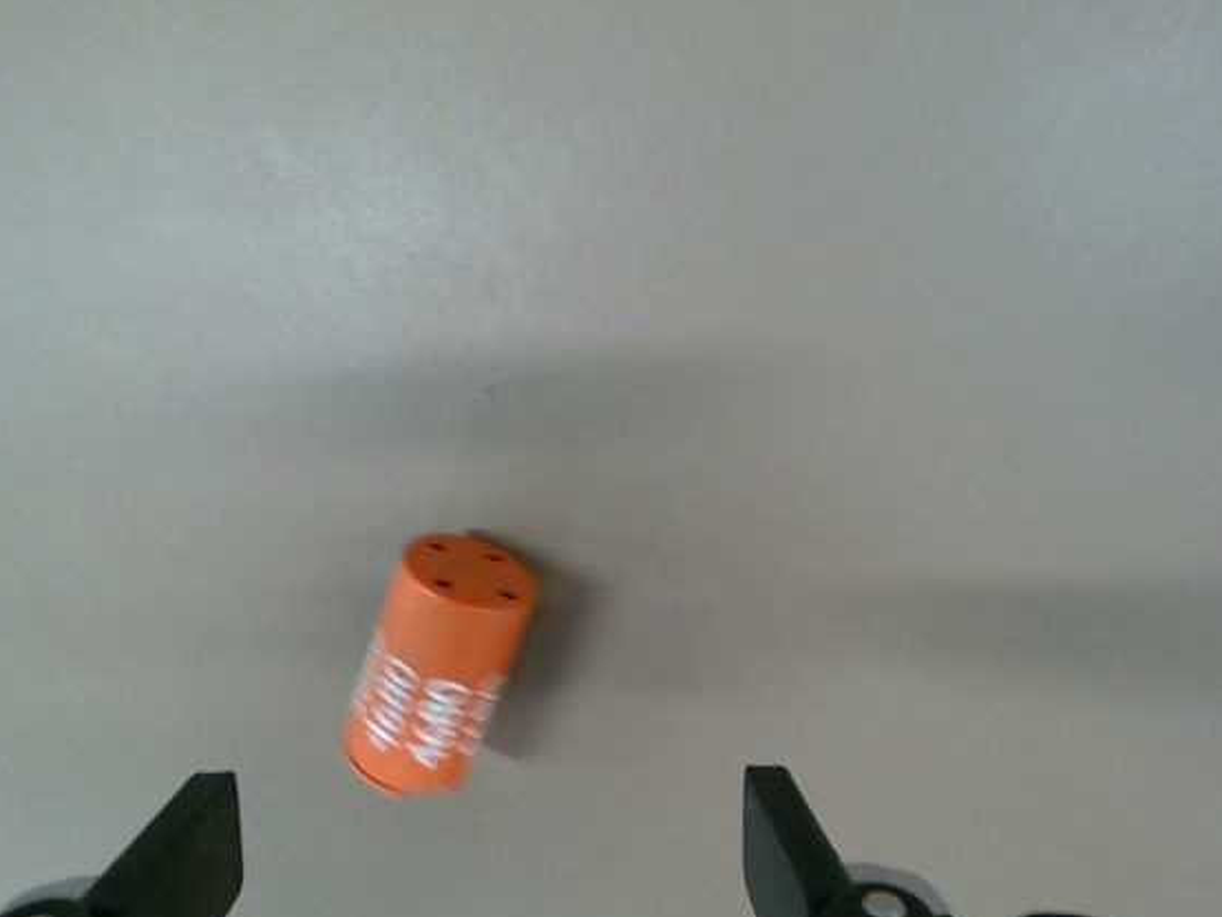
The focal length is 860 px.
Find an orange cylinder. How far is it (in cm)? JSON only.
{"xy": [458, 610], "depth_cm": 25.9}
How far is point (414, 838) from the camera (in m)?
0.343
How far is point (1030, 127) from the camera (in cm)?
21.5
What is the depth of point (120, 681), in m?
0.378
